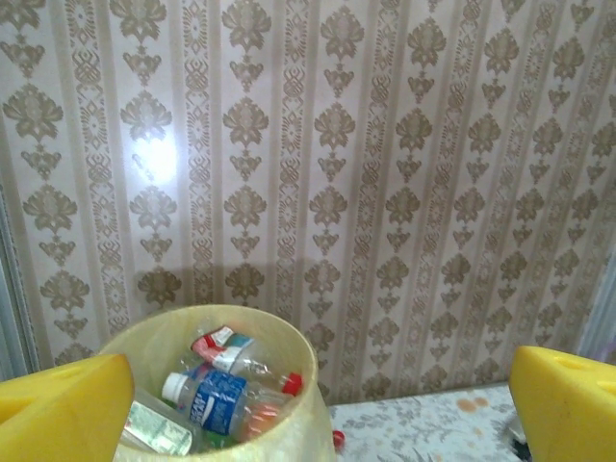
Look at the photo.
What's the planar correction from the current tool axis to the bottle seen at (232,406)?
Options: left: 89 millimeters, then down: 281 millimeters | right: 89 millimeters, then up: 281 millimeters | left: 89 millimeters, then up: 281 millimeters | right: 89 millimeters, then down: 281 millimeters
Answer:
left: 89 millimeters, then down: 281 millimeters
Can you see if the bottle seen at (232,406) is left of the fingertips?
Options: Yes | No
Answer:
Yes
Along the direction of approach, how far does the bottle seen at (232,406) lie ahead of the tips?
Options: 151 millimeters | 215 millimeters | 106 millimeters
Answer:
215 millimeters
